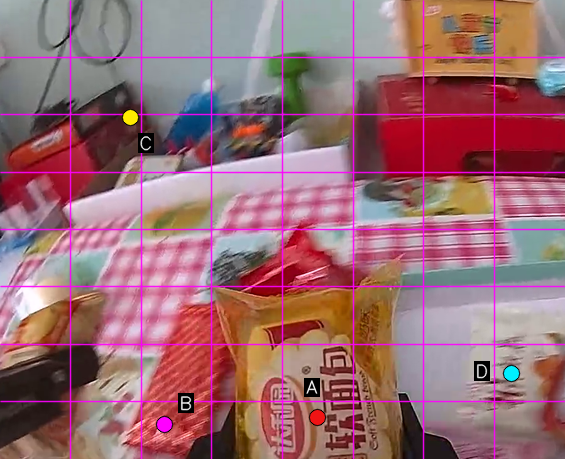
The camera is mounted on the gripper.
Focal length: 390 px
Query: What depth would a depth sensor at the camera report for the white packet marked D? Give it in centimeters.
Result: Roughly 16.2 centimeters.
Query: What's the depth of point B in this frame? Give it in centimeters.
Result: Roughly 20.8 centimeters.
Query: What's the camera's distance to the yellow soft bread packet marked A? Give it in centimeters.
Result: Roughly 8.2 centimeters.
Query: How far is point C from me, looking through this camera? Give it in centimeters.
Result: Roughly 71.4 centimeters.
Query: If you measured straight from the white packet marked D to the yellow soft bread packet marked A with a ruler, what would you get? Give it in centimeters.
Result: Roughly 13.8 centimeters.
